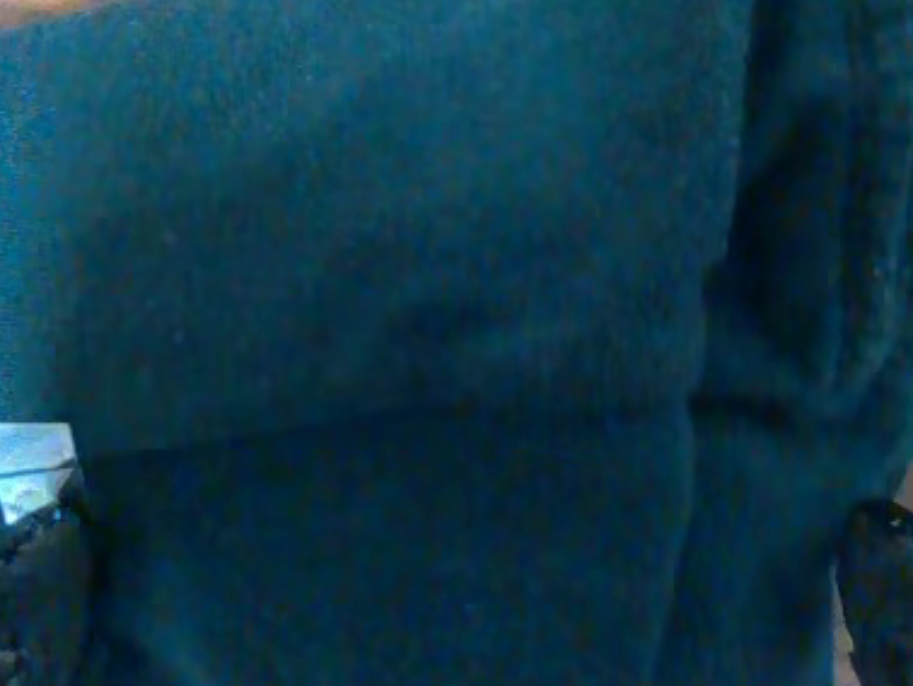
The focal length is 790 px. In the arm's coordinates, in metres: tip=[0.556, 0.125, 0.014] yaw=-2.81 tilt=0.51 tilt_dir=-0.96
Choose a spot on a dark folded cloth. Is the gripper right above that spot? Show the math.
Dark folded cloth: at (392, 315)
Going straight down, the gripper lands at: (443, 538)
Offset right in the picture: about -0.007 m
Offset up in the picture: about 0.028 m
Picture right, in the arm's axes = (cos(yaw), sin(yaw)) = (cos(-2.81), sin(-2.81)) = (-0.946, -0.326)
Picture up, in the arm's axes = (-sin(yaw), cos(yaw)) = (0.326, -0.946)
Move = offset right * picture right + offset up * picture up = -0.007 * (-0.946, -0.326) + 0.028 * (0.326, -0.946) = (0.016, -0.024) m
Goal = tip + move = (0.556, 0.125) + (0.016, -0.024) = (0.572, 0.101) m
Length of the move = sqrt(0.016^2 + (-0.024)^2) = 0.029 m
Lined up (within 0.02 m)? 0.029 >= 0.02, so no
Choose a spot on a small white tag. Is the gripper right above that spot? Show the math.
Small white tag: at (27, 452)
Going straight down, the gripper lands at: (443, 538)
Offset right in the picture: about -0.061 m
Offset up in the picture: about 0.007 m
Picture right, in the arm's axes = (cos(yaw), sin(yaw)) = (cos(-2.81), sin(-2.81)) = (-0.946, -0.326)
Picture up, in the arm's axes = (-sin(yaw), cos(yaw)) = (0.326, -0.946)
Move = offset right * picture right + offset up * picture up = -0.061 * (-0.946, -0.326) + 0.007 * (0.326, -0.946) = (0.060, 0.013) m
Goal = tip + move = (0.556, 0.125) + (0.060, 0.013) = (0.616, 0.138) m
Length of the move = sqrt(0.060^2 + 0.013^2) = 0.061 m
Lined up (within 0.02 m)? 0.061 >= 0.02, so no
